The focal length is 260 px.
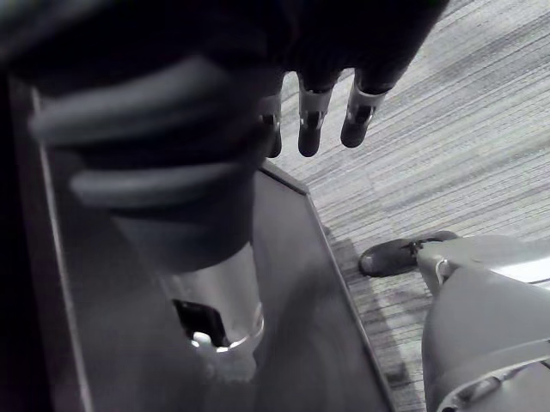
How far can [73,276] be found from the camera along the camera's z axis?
8.1 centimetres

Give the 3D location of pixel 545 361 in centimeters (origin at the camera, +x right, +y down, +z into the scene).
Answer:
(13.0, 6.8, 11.7)

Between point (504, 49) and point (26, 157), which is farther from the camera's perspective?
point (504, 49)

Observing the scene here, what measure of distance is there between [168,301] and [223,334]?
0.101 feet

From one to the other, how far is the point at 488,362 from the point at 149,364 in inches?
5.96

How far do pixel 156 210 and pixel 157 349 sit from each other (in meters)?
0.06

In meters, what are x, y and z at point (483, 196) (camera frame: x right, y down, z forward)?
(0.417, -0.039, 0.502)

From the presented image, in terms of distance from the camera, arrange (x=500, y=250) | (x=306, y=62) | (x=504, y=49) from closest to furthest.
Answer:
(x=306, y=62) < (x=500, y=250) < (x=504, y=49)

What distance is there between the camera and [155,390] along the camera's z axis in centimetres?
8.5

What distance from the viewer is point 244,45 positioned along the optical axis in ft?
0.16

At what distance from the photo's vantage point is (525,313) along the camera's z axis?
0.14 metres

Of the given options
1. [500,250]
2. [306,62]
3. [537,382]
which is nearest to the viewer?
[306,62]

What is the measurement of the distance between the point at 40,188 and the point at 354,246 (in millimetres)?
583

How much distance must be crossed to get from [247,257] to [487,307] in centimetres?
17.0

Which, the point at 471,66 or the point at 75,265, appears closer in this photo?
the point at 75,265

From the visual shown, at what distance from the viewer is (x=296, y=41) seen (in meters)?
0.06

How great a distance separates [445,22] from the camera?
555mm

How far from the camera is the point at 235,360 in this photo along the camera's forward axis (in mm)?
86

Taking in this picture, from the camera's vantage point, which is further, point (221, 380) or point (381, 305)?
point (381, 305)

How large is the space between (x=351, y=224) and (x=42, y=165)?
58.1 cm

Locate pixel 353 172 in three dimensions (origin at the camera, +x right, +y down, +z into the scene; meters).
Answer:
(0.201, -0.103, 0.612)

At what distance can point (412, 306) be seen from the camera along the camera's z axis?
0.54 m

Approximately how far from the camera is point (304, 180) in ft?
2.17
